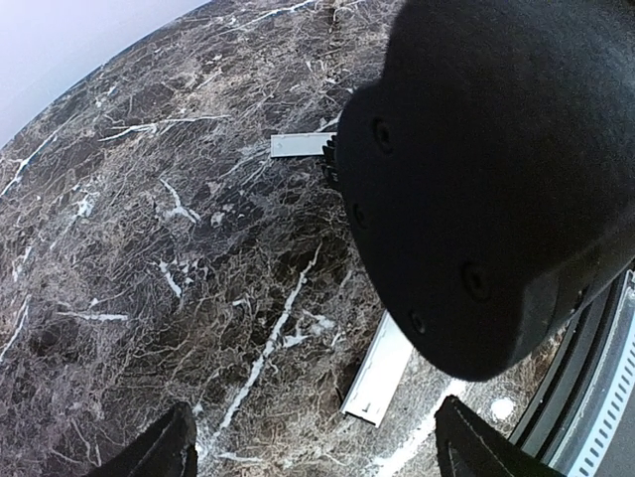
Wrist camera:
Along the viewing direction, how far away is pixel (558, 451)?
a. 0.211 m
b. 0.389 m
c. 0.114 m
a. 0.211 m
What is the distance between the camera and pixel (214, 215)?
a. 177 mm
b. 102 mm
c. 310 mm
c. 310 mm
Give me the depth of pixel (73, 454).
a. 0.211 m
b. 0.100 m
a. 0.211 m
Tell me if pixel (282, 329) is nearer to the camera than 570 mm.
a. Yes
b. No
a. Yes
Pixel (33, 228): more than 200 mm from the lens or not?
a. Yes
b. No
a. Yes
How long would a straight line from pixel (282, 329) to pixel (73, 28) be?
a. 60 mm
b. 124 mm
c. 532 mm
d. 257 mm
c. 532 mm
